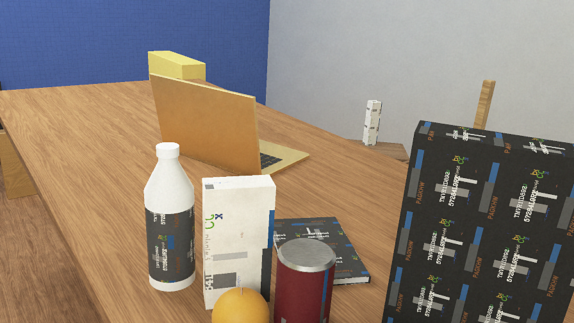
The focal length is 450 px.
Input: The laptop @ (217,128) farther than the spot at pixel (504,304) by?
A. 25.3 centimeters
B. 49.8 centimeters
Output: B. 49.8 centimeters
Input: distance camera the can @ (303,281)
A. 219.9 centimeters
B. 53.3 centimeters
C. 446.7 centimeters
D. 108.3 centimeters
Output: B. 53.3 centimeters
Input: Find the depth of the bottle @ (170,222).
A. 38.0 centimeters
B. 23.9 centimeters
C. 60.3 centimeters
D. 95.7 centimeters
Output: C. 60.3 centimeters
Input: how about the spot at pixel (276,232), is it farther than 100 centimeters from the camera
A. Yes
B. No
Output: B. No
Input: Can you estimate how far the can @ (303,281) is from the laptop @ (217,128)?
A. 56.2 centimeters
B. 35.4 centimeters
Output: A. 56.2 centimeters
